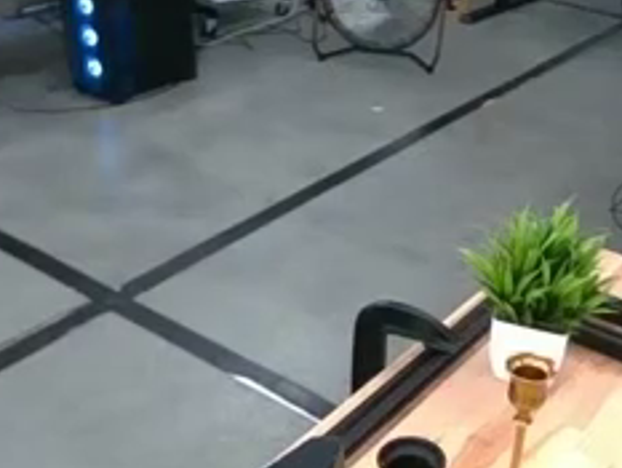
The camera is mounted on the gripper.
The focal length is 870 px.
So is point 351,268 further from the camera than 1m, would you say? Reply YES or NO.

YES

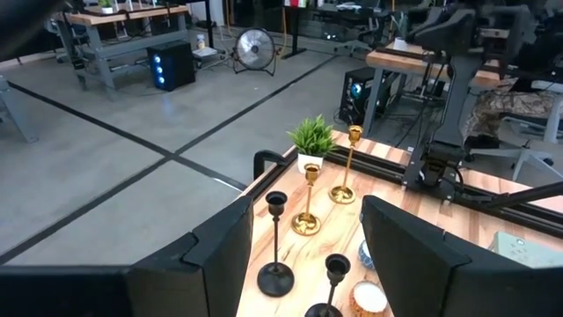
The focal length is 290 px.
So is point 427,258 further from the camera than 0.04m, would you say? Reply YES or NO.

YES

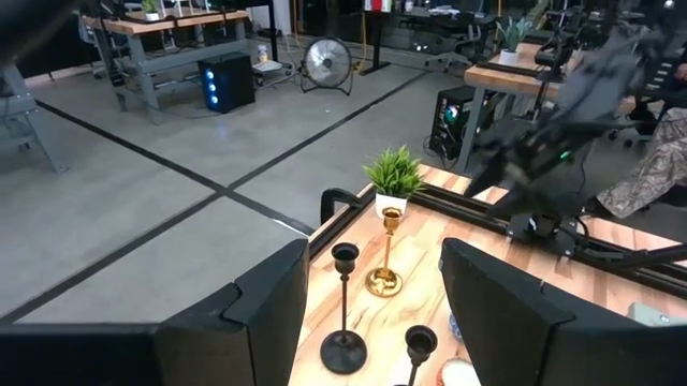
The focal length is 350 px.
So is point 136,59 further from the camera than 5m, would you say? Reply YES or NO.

NO

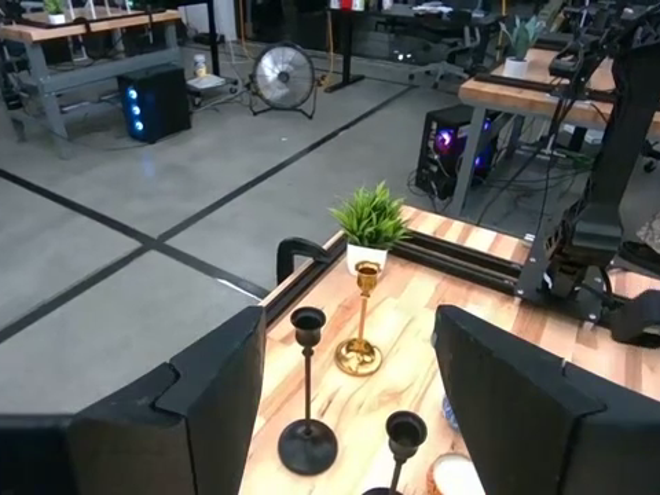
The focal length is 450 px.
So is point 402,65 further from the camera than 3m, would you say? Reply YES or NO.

YES

